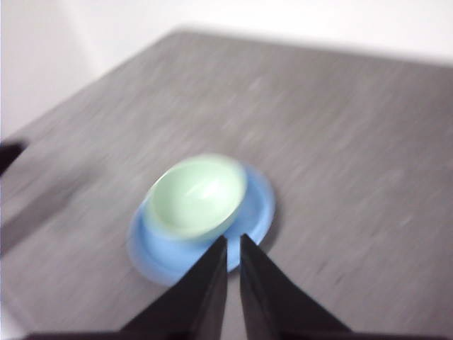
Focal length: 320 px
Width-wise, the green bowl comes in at 5in.
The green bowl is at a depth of 19in.
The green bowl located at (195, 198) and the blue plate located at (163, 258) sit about 4in from each other.
